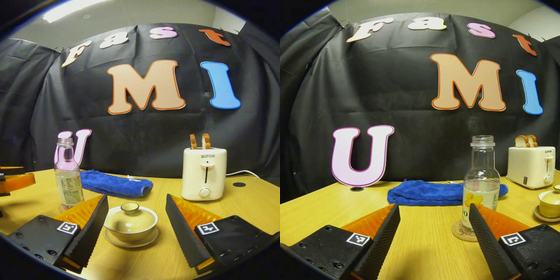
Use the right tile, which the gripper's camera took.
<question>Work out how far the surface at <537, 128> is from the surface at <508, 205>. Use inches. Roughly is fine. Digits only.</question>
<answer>20</answer>
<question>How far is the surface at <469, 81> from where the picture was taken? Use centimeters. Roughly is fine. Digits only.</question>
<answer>53</answer>
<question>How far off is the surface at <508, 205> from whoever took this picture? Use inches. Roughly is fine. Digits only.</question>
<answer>10</answer>
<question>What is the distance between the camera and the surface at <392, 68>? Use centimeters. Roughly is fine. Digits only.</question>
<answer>56</answer>
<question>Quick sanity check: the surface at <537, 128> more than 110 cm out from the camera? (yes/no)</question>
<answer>No</answer>
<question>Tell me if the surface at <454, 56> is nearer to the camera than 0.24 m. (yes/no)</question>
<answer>No</answer>
